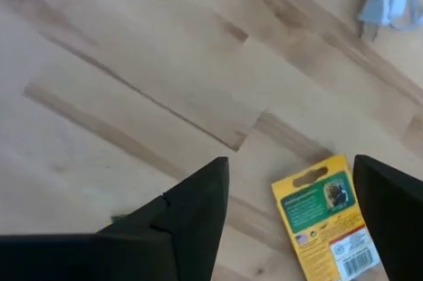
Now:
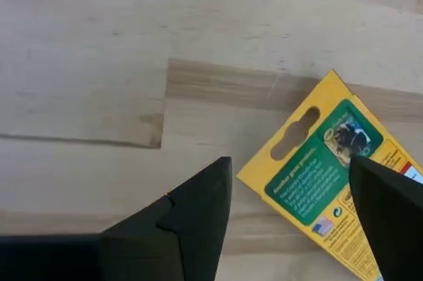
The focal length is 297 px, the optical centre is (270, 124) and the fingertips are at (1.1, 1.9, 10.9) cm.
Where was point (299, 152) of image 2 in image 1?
[308, 187]
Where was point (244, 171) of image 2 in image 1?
[275, 185]
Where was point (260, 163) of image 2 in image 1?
[285, 184]
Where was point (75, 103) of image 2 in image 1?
[209, 109]
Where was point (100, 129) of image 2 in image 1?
[213, 128]
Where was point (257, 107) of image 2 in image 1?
[294, 153]
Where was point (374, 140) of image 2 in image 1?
[350, 201]
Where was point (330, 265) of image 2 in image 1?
[293, 267]
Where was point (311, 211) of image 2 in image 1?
[299, 225]
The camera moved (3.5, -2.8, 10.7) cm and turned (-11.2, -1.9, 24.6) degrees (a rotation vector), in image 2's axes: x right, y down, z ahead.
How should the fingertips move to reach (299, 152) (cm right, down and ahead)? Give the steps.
In image 1: (308, 187)
Lens distortion: small
With the camera's turn undone = (308, 187) rotated by (11.2, 1.9, -24.6) degrees = (327, 107)
Shift in y = 107 − 152 = -45 px
Pixels from centre = 107 − 124 = -17 px
Depth = (focal length × move down − pixels from centre × move ahead) ÷ shift = (297 × (-2.8) − (-17) × 10.7) ÷ (-45) = (-831.6 − (-181.9)) ÷ (-45) = -649.7 ÷ (-45) = 14.4 cm
Right of the camera = (x − centre x) × depth ÷ focal length = (299 − 270) × 14.4 ÷ 297 = 1.4 cm
Down from the camera = (y − centre y) × depth ÷ focal length = (152 − 124) × 14.4 ÷ 297 = 1.4 cm
Offset = (right, down, depth) − fingertips = (1.4, 1.4, 14.4) − (1.1, 1.9, 10.9) = (0.3, -0.5, 3.5) cm
Between the fingers? no
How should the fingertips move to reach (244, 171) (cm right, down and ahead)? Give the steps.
In image 1: (275, 185)
Lens distortion: small
With the camera's turn undone = (275, 185) rotated by (11.2, 1.9, -24.6) degrees = (297, 118)
Shift in x = 297 − 244 = 53 px
Pixels from centre = 297 − 270 = 27 px
Depth = (focal length × move right − pixels from centre × move ahead) ÷ shift = (297 × 3.5 − 27 × 10.7) ÷ 53 = (1039.5 − 288.9) ÷ 53 = 750.6 ÷ 53 = 14.2 cm
Right of the camera = (x − centre x) × depth ÷ focal length = (244 − 270) × 14.2 ÷ 297 = -1.2 cm
Down from the camera = (y − centre y) × depth ÷ focal length = (171 − 124) × 14.2 ÷ 297 = 2.2 cm
Offset = (right, down, depth) − fingertips = (-1.2, 2.2, 14.2) − (1.1, 1.9, 10.9) = (-2.3, 0.3, 3.3) cm
Between the fingers? no
